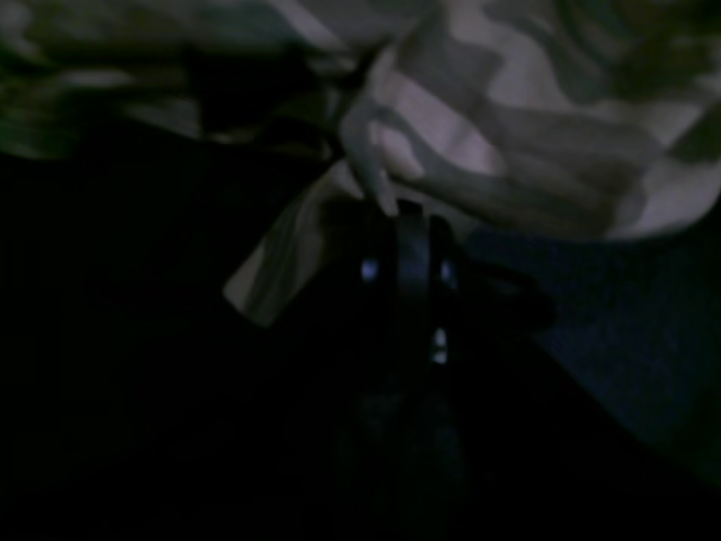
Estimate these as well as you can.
Estimate, in the real 3D scene, the distance from the surface at column 695, row 436 to the surface at column 709, row 421. Report lengths in centimetres. Leave out the unit.
0.8

please estimate depth for the surface at column 706, row 290
Report lengths in centimetres. Leave out the unit.
13.9

For this image, determine the depth of the surface at column 719, row 439. Report lengths in centimetres. Leave out the unit.
14.0

Let me know the depth of the surface at column 693, row 312. Report lengths in centimetres. Leave out the unit.
14.0

please estimate depth for the surface at column 644, row 352
Report lengths in centimetres. Leave out the unit.
14.5

Range to the surface at column 695, row 436 (centimetres)? Leave out the unit.
14.1

what is distance of the surface at column 709, row 421 to the camera
Report lengths in centimetres. Leave out the unit.
14.0

From the surface at column 693, row 312, how far is the surface at column 667, row 270 (centimetres)? Leave out the unit.
1.9

